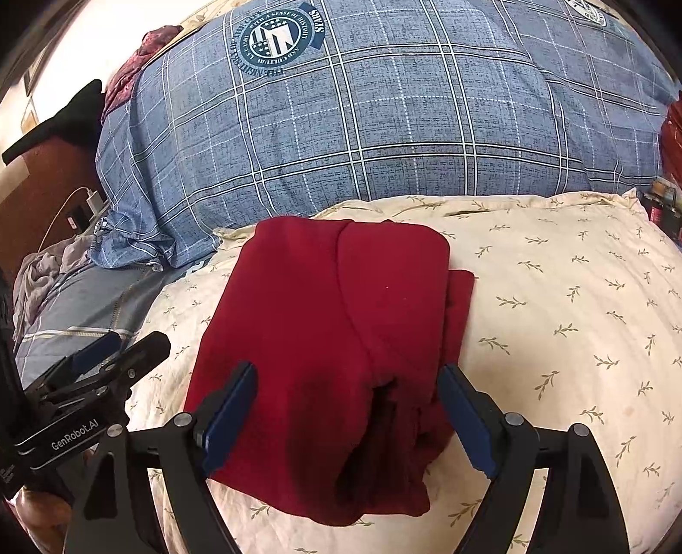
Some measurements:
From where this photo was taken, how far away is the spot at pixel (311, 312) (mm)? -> 180
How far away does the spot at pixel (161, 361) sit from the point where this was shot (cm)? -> 13.3
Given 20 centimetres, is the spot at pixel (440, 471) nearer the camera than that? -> yes
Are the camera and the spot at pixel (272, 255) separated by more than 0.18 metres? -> yes
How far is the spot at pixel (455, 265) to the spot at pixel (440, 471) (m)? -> 0.186
